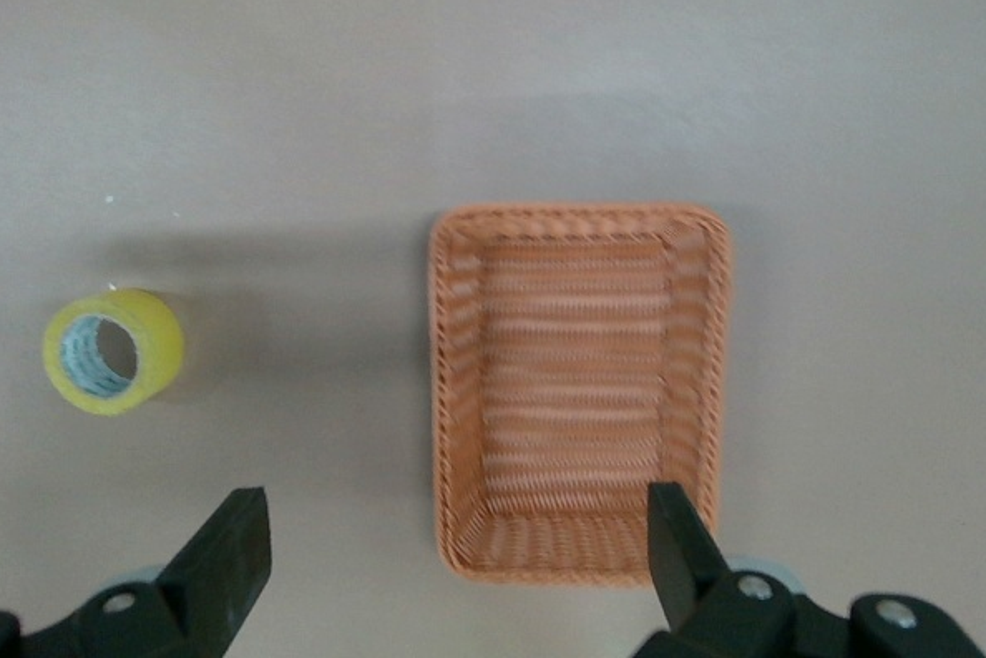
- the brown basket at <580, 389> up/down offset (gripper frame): 10.8 cm down
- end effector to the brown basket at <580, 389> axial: 42.2 cm
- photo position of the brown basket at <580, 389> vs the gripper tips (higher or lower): higher
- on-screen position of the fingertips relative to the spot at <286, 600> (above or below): above
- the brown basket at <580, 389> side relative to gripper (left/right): right
